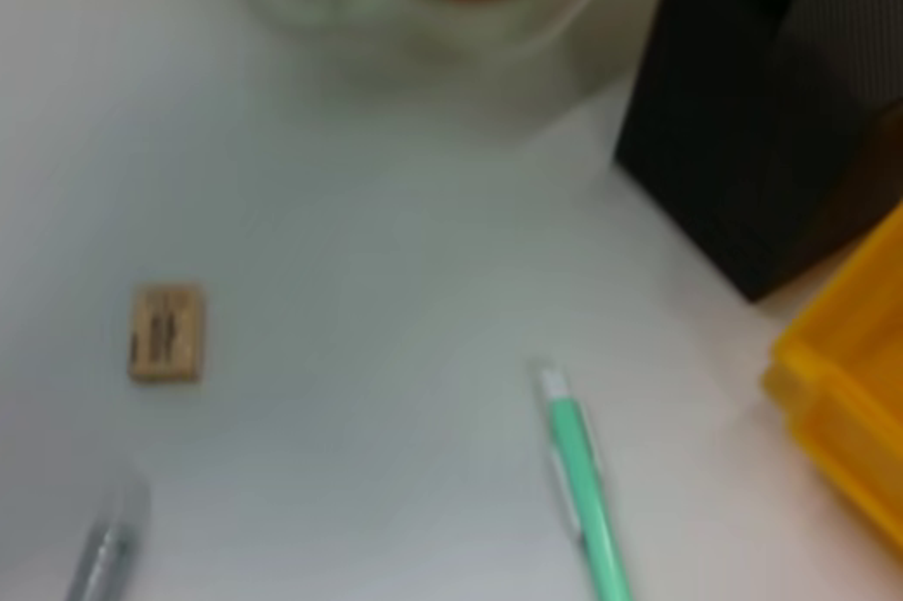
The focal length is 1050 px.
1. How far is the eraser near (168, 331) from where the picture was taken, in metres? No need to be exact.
About 0.34 metres from the camera.
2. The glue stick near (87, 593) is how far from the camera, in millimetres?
The camera is 314 millimetres from the glue stick near (87, 593).
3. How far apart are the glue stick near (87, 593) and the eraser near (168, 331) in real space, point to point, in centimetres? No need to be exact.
About 8 centimetres, straight-line.
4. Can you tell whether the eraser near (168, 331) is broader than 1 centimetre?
yes
